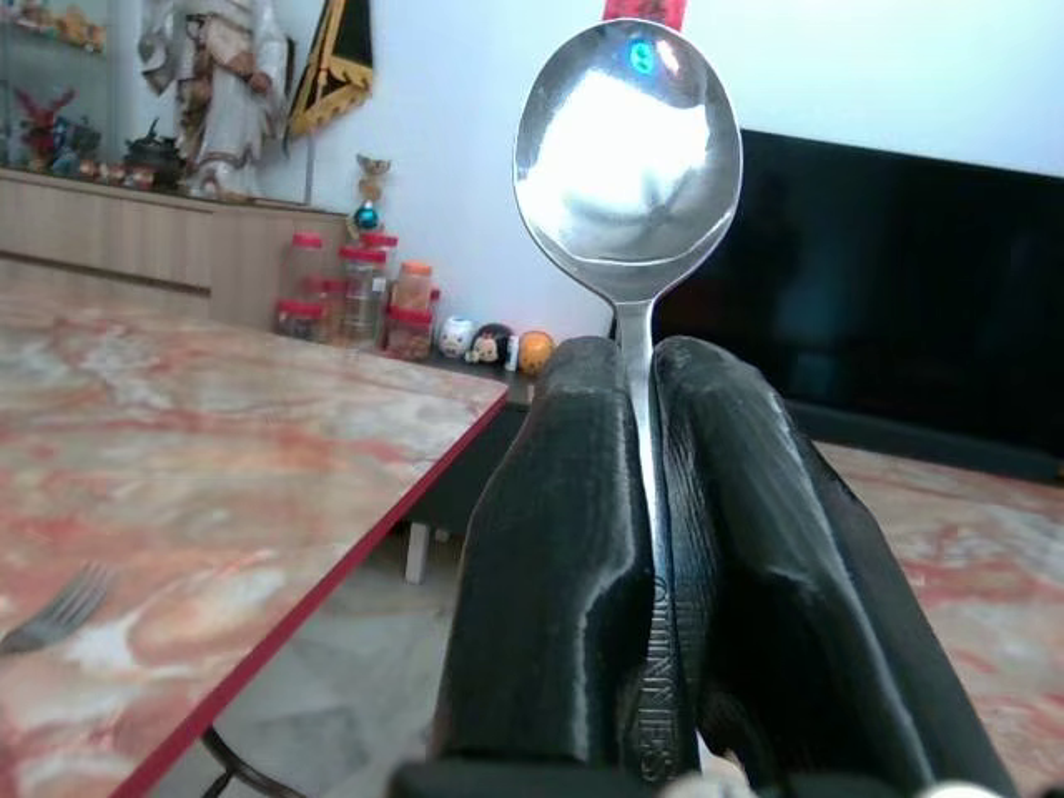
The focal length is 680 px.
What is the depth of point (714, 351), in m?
0.09
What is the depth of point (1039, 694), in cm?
37.7
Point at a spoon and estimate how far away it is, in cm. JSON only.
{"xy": [629, 145], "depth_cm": 11.3}
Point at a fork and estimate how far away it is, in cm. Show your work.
Position in the image: (57, 622)
Opposite edges: (16, 652), (110, 573)
Apparent span = √((110 − 16)² + (652 − 573)²) = 123 px
True span ≈ 6.0 cm
Distance = focal length × true span ÷ apparent span = 680 × 6.0 ÷ 123 = 33.2 cm
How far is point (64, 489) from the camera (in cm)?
42.9
